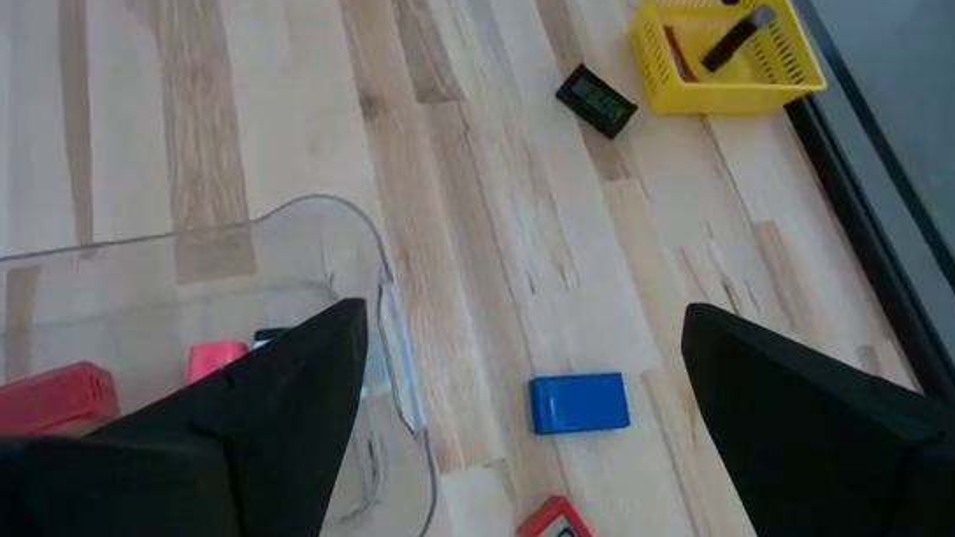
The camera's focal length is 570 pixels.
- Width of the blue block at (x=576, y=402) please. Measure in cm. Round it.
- Approx. 3cm.
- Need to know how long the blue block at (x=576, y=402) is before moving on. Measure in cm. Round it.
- Approx. 6cm.
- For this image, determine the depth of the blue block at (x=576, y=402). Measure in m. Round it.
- Approx. 0.37m.
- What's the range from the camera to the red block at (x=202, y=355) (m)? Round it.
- Approx. 0.31m.
